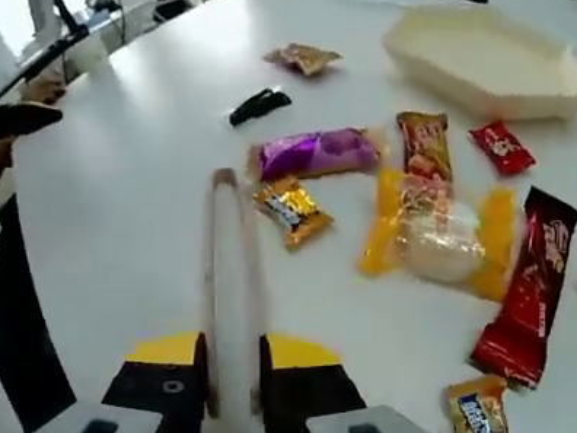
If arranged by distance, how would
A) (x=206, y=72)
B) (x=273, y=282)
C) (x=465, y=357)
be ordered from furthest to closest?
(x=206, y=72)
(x=273, y=282)
(x=465, y=357)

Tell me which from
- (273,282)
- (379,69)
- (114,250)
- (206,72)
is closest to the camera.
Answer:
(273,282)

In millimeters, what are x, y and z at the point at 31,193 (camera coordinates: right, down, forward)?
(-282, -20, 255)

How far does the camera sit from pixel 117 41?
62.92 inches

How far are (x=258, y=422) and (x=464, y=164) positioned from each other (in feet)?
0.559

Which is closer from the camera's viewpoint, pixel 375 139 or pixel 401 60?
pixel 375 139

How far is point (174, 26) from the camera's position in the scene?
1.887 ft

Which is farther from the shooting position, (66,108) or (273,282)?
(66,108)

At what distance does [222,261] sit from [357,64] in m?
0.219

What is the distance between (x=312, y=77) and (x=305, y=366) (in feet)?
0.794

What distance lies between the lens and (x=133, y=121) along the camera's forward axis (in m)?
0.287

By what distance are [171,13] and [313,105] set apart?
2345 mm

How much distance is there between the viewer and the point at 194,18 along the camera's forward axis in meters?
0.583

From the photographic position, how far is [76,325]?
0.472 ft

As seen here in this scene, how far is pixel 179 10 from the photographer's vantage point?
73.94 inches

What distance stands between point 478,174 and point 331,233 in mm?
96

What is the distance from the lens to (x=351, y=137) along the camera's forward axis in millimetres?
176

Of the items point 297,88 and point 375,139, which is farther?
point 297,88

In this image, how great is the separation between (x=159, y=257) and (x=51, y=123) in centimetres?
13.5

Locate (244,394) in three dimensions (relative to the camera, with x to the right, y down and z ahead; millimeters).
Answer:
(-15, 74, 113)

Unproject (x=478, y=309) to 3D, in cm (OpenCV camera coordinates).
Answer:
(8.5, 4.2, 11.3)

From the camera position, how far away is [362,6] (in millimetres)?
387

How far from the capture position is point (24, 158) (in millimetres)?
329
